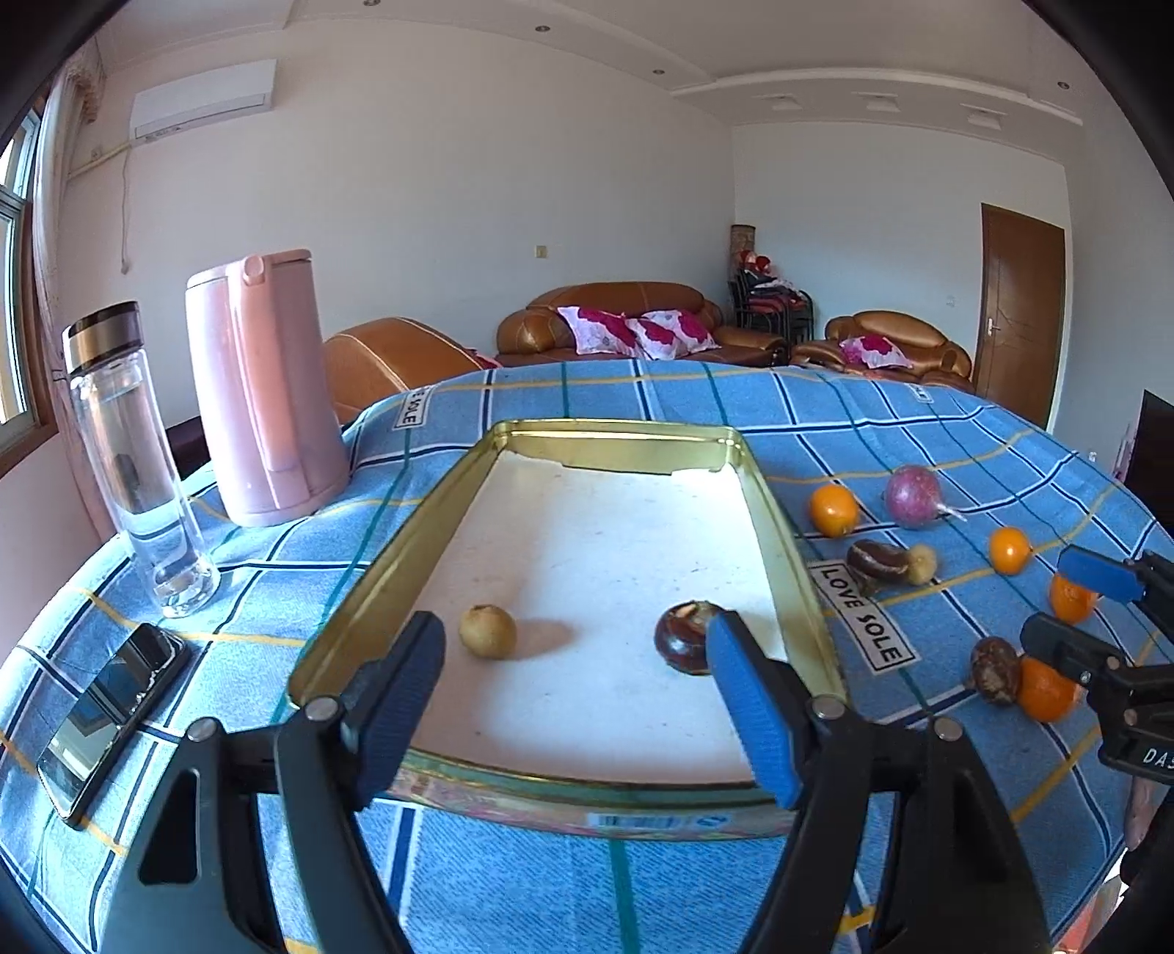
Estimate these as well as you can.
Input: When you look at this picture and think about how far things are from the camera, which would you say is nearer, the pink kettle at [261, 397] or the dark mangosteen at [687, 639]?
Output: the dark mangosteen
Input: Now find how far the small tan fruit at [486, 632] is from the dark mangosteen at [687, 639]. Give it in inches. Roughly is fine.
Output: 3 inches
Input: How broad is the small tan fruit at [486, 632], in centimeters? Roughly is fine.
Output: 3 centimeters
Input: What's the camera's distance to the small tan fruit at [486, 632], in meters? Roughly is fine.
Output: 0.19 meters
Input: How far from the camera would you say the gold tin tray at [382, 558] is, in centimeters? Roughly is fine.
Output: 20 centimeters
